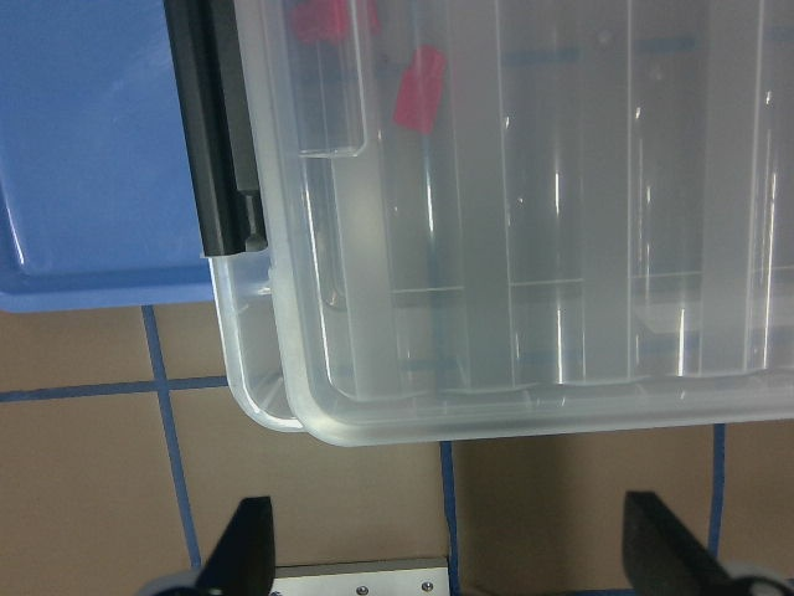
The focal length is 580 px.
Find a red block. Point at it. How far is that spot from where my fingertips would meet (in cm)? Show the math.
Where the fingertips would meet: at (444, 506), depth ≈ 16.0 cm
Red block: at (423, 77), depth ≈ 28.6 cm
Ahead = object depth − fingertip depth = 28.6 − 16.0 = 12.6 cm
Right of the fingertips ≈ -0.1 cm
Down from the fingertips ≈ -16.8 cm
Total distance = √(ahead² + right² + down²) = √(12.6² + (-0.1)² + (-16.8)²) = 21.0 cm
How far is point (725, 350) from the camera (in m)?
0.30
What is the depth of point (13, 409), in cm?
49.9
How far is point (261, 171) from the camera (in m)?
0.28
